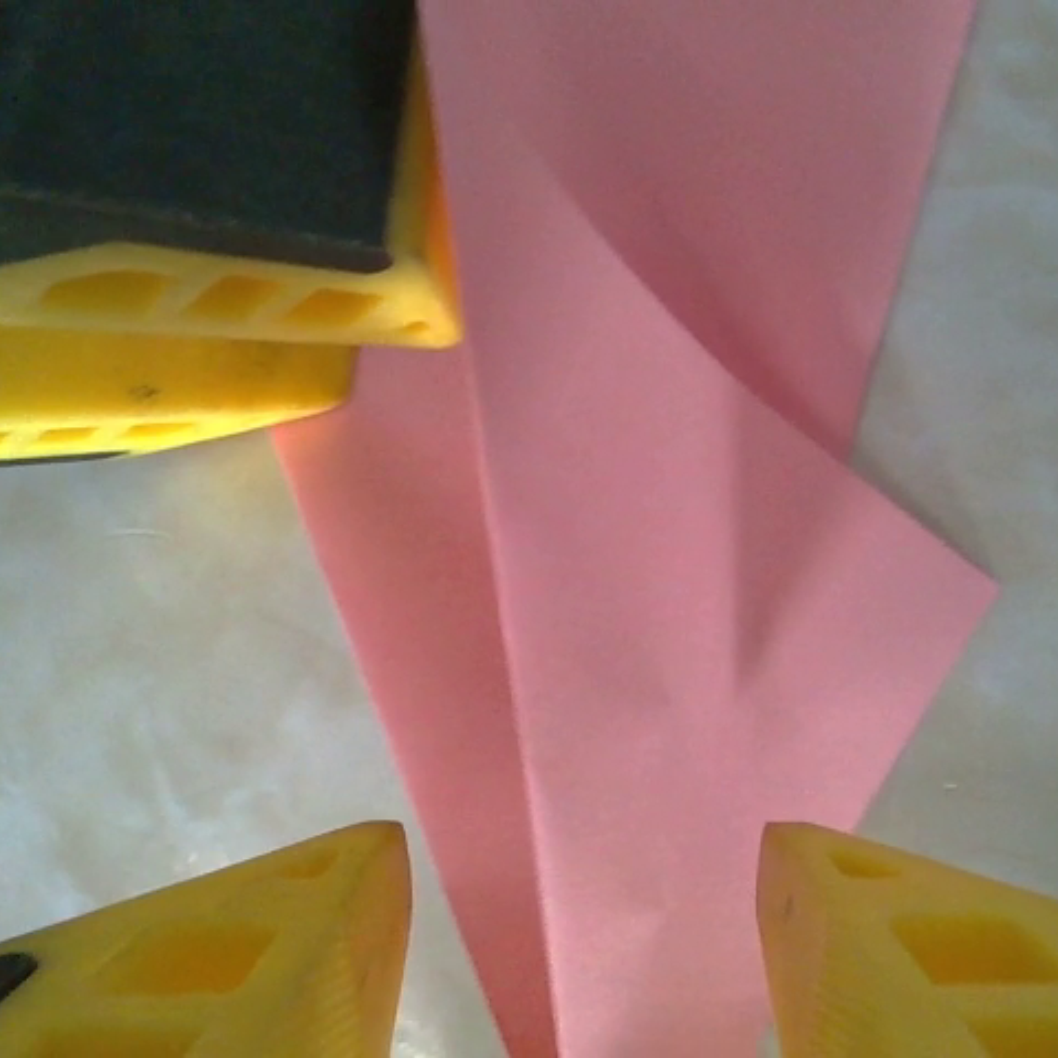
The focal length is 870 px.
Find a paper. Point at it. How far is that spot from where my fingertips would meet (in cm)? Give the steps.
Where the fingertips would meet: at (585, 866), depth ≈ 9.3 cm
Paper: at (651, 633), depth ≈ 12.1 cm
Ahead = object depth - fingertip depth = 12.1 - 9.3 = 2.8 cm
Right of the fingertips ≈ 0.9 cm
Down from the fingertips ≈ -2.2 cm
Distance = sqrt(ahead^2 + right^2 + down^2) = sqrt(2.8^2 + 0.9^2 + (-2.2)^2) = 3.7 cm
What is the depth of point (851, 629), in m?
0.116
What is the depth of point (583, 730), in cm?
12.0
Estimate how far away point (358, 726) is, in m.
0.128
